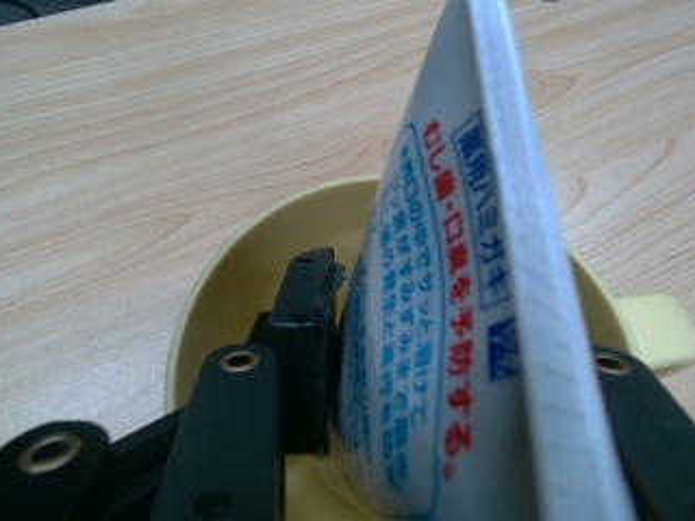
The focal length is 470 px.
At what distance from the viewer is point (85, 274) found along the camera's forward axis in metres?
0.202

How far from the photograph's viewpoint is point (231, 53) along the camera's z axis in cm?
27.2

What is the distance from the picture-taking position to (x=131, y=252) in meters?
0.208

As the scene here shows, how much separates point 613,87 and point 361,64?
0.481 feet

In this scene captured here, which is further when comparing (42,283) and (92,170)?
(92,170)

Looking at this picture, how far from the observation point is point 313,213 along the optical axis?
0.093 m

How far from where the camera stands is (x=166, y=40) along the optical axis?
10.84 inches

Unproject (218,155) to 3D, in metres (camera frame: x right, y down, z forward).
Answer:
(-0.064, -0.053, 0.236)

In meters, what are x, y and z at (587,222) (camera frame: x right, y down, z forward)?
(0.115, -0.018, 0.224)

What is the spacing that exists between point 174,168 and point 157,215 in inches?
1.11

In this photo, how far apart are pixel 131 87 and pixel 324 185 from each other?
8.54 inches

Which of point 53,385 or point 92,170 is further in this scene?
point 92,170

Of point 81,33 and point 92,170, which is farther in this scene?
point 81,33

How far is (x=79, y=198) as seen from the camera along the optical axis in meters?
0.220

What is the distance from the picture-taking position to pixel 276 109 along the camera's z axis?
25.2cm

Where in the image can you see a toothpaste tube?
(455, 283)

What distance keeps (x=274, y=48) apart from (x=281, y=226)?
221mm

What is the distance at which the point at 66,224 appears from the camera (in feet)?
0.700
